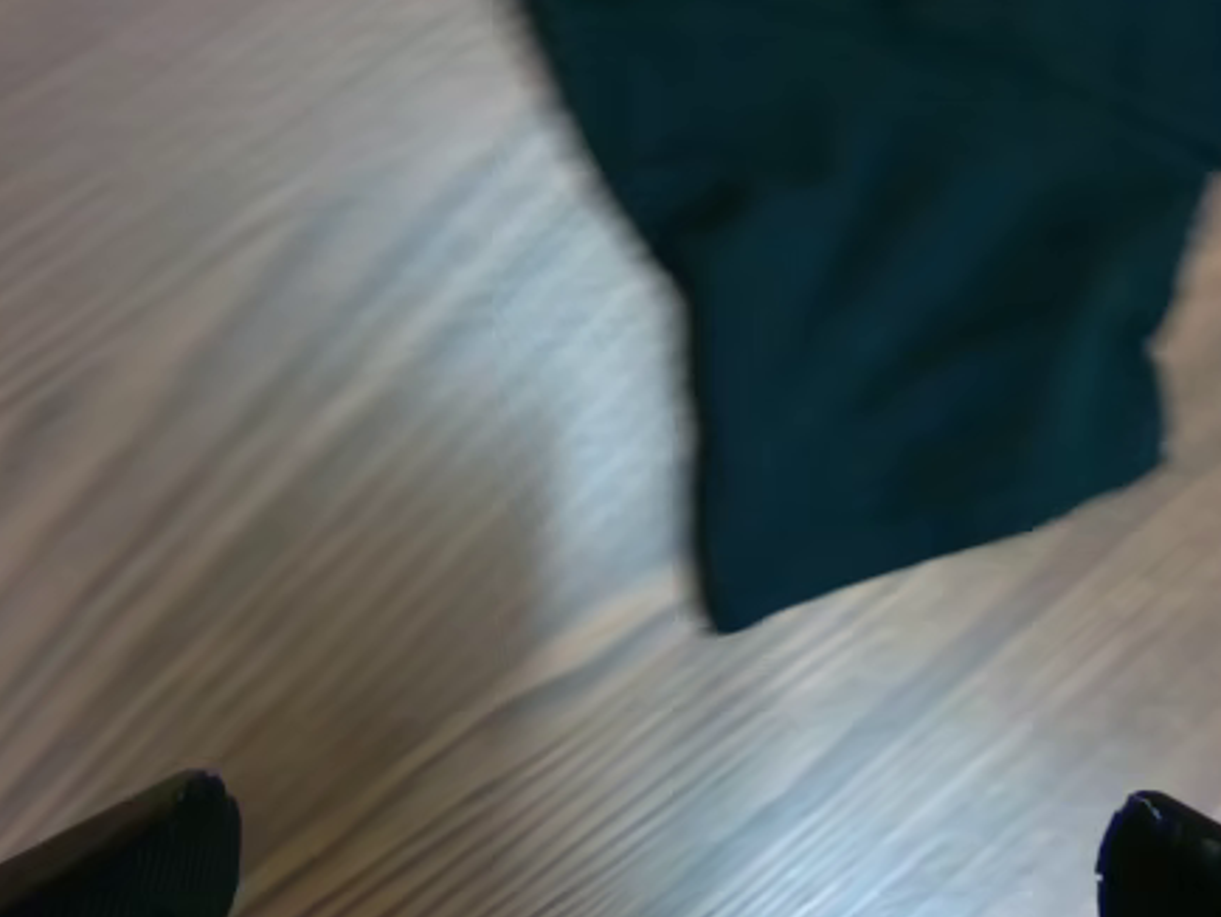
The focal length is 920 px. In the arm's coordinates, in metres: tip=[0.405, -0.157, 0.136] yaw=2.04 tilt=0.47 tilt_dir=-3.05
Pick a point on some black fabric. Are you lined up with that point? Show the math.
Black fabric: pixel (907, 164)
Where the gripper would land: (569, 619)
Offset right in the picture ≈ 0.091 m
Offset up in the picture ≈ 0.122 m
Picture right, in the arm's axes = (cos(yaw), sin(yaw)) = (cos(2.04), sin(2.04)) = (-0.452, 0.892)
Picture up, in the arm's axes = (-sin(yaw), cos(yaw)) = (-0.892, -0.452)
Move = offset right × picture right + offset up × picture up = 0.091 × (-0.452, 0.892) + 0.122 × (-0.892, -0.452) = (-0.150, 0.026) m
New position = tip + move = (0.405, -0.157) + (-0.150, 0.026) = (0.255, -0.131) m
Length of the move = √((-0.150)² + 0.026²) = 0.152 m
Lined up (within 0.02 m)? 0.152 ≥ 0.02, so no
